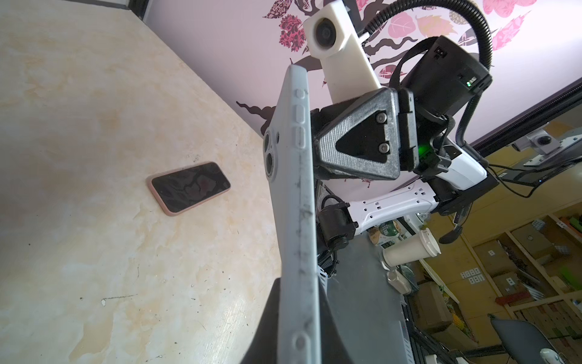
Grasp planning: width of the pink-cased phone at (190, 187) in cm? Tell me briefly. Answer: 7.8 centimeters, roughly.
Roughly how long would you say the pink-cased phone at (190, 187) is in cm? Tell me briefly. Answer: It comes to about 14.5 centimeters.
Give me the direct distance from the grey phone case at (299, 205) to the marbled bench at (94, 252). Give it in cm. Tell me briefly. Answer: roughly 32.7 centimeters
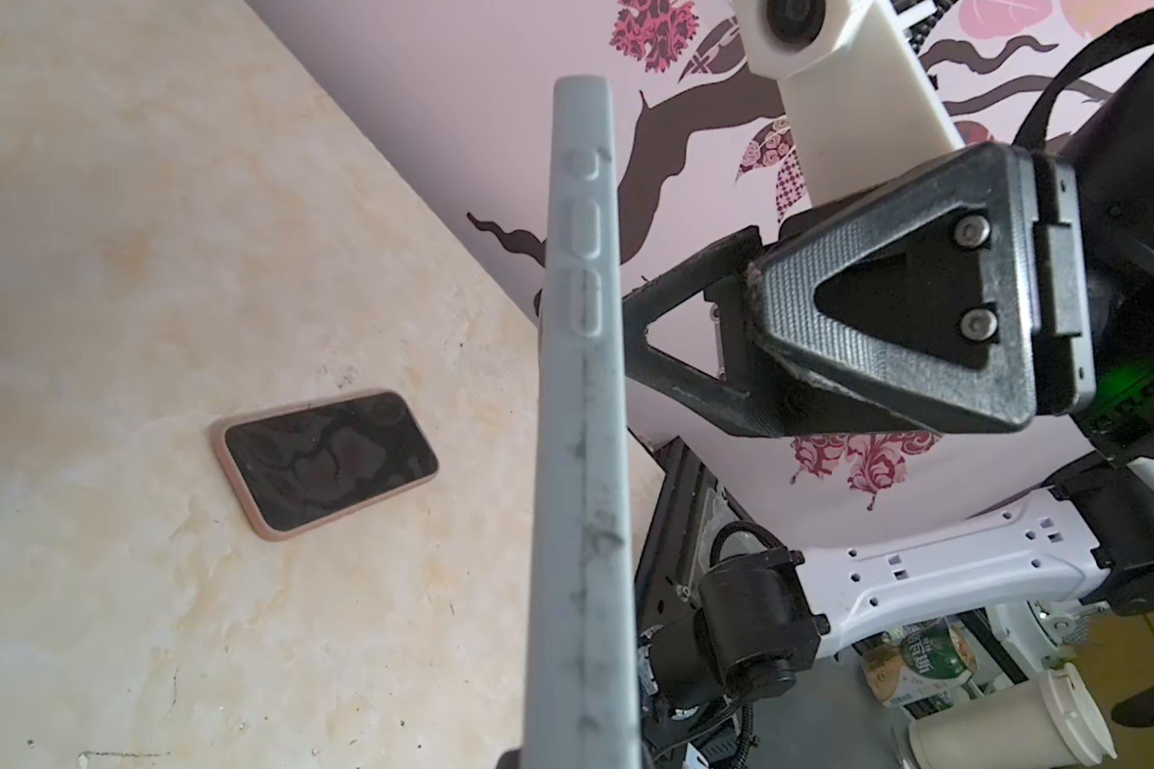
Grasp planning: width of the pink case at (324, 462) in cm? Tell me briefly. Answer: 7.4 centimeters, roughly.
